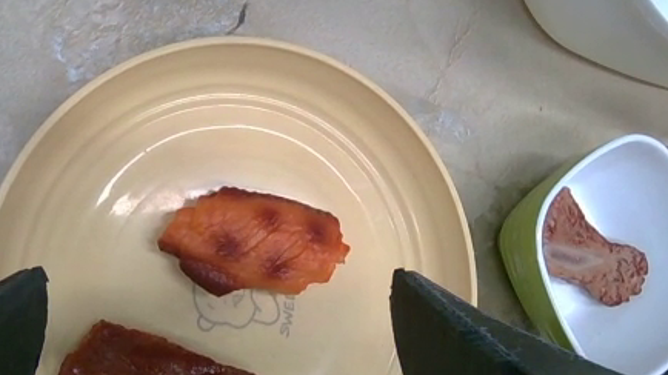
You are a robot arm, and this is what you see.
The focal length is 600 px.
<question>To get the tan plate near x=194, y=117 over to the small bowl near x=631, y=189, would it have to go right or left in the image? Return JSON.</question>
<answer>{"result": "right"}</answer>
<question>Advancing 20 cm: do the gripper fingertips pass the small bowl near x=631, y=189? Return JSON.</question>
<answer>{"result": true}</answer>
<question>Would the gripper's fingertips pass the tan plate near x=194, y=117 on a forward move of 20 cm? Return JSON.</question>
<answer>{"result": true}</answer>
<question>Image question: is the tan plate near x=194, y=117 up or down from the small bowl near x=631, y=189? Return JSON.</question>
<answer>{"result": "up"}</answer>
